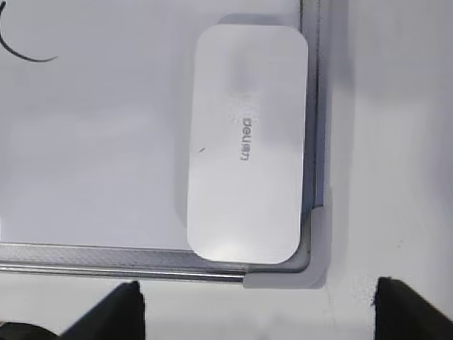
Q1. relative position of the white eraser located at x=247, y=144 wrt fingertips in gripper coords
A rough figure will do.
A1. 0 cm left, 0 cm up and 14 cm forward

